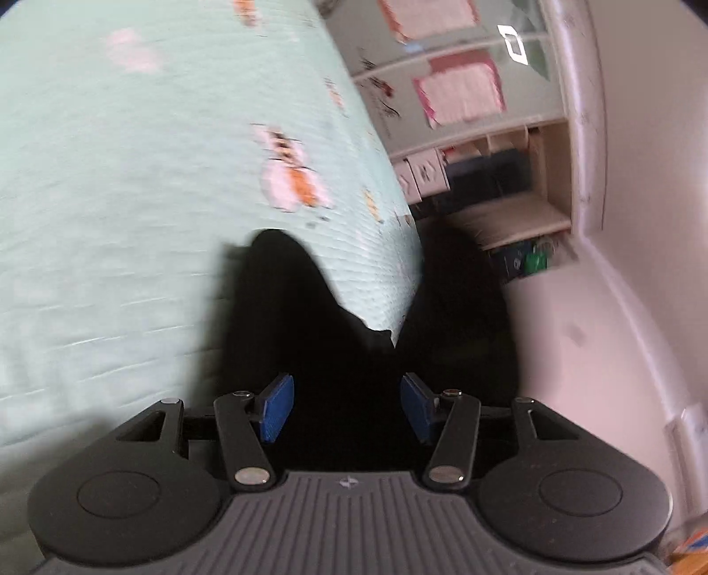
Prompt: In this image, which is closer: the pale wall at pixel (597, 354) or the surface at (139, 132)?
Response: Should be the surface at (139, 132).

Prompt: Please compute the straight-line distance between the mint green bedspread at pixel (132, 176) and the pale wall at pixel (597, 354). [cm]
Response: Just about 291.1cm.

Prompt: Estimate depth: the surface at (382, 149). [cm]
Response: Depth: 147.8cm.

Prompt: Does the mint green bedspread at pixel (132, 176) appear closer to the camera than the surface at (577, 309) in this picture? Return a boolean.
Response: True

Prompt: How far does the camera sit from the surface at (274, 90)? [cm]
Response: Close to 40.8cm.

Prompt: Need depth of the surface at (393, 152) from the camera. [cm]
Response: 248.5cm.

